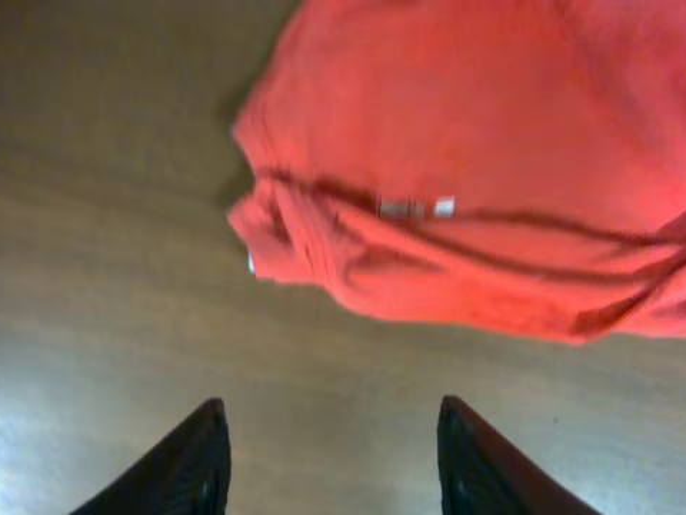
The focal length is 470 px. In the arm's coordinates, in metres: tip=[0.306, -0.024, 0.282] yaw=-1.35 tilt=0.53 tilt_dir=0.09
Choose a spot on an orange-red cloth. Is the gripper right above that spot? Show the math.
Orange-red cloth: at (582, 116)
Spot straight below the gripper: (307, 323)
Offset right in the image ≈ 0.243 m
Offset up in the image ≈ 0.185 m
Image right, in the arm's axes = (cos(yaw), sin(yaw)) = (cos(-1.35), sin(-1.35)) = (0.219, -0.976)
Image up, in the arm's axes = (-sin(yaw), cos(yaw)) = (0.976, 0.219)
Move = offset right × image right + offset up × image up = 0.243 × (0.219, -0.976) + 0.185 × (0.976, 0.219) = (0.234, -0.197) m
New position = tip + move = (0.306, -0.024) + (0.234, -0.197) = (0.540, -0.221) m
Distance to move = √(0.234² + (-0.197)²) = 0.306 m
Lined up (within 0.02 m)? 0.306 ≥ 0.02, so no
